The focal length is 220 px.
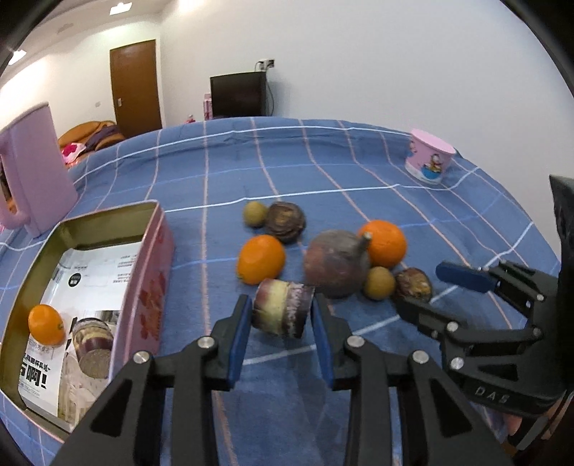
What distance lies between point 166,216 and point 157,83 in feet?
14.268

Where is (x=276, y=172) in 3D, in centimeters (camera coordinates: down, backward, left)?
(-10.8, -31.3, 0.7)

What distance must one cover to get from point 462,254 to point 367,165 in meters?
0.237

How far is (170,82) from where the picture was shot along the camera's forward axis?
247.8cm

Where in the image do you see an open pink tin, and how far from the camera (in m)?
[144,287], 0.119 m

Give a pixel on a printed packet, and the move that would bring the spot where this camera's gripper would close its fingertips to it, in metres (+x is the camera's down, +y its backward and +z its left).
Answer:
(97, 272), offset (-0.007, -0.029, 0.182)

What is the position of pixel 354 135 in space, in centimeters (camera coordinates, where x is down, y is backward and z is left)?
(-21.6, -37.5, -14.5)

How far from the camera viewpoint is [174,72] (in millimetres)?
2273

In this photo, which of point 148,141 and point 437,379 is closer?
point 437,379

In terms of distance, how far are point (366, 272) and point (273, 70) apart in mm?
1711

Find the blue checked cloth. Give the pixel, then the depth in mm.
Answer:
[323,161], 354 mm

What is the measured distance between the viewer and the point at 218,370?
6.7 centimetres

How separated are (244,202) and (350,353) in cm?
21.1

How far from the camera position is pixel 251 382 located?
0.362 ft

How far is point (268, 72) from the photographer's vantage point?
1.275 m

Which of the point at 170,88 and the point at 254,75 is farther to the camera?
the point at 170,88

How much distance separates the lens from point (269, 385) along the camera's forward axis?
110mm

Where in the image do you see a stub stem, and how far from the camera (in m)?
(364,242), 0.130 m

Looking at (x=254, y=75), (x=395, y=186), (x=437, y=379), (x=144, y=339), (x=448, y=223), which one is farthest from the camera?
(x=254, y=75)

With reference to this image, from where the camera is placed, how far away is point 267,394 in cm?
10.5

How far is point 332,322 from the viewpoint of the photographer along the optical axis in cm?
9.1
